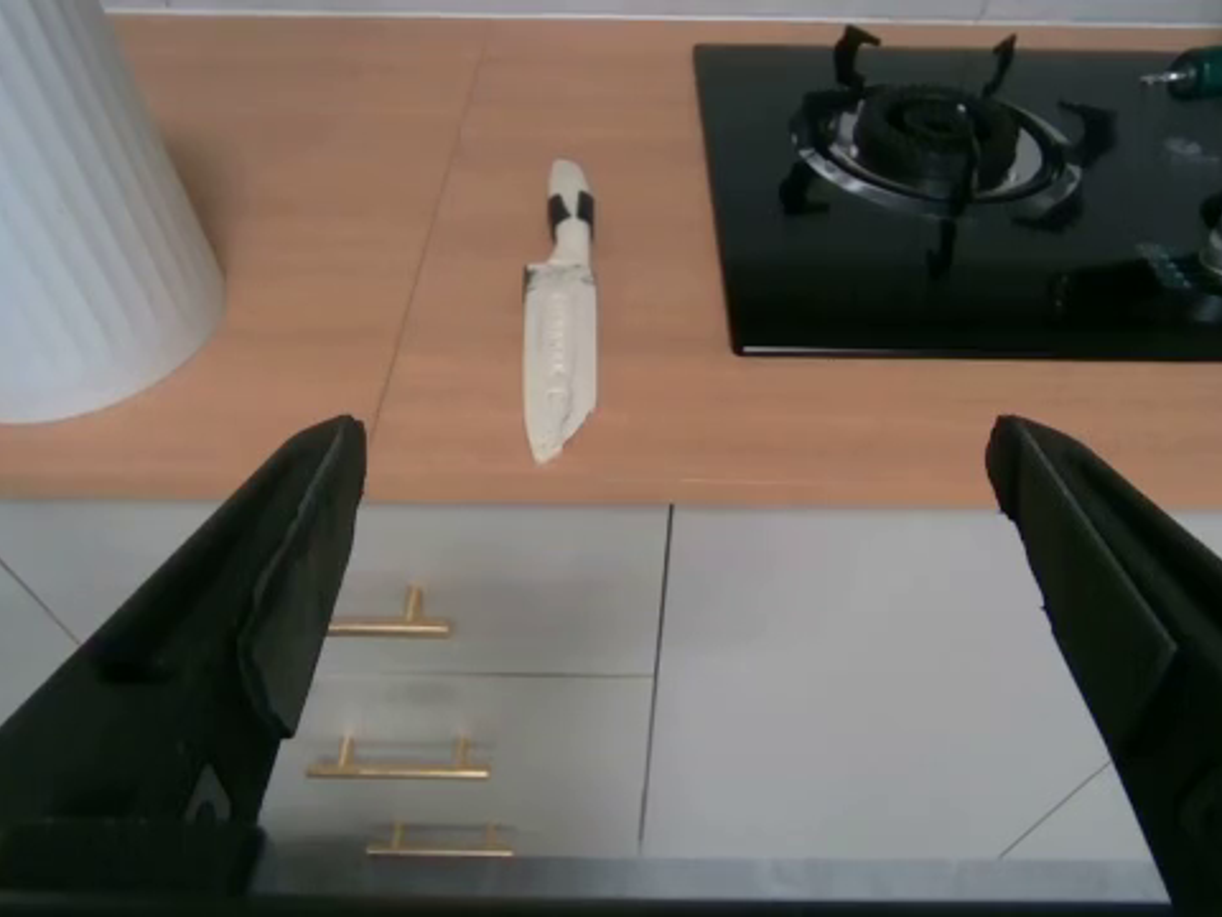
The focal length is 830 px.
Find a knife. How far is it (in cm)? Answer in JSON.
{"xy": [563, 322], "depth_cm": 49.1}
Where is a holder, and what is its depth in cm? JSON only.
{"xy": [16, 207], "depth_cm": 35.9}
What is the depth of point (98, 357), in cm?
42.3
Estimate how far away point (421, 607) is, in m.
0.54
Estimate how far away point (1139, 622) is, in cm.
8.8
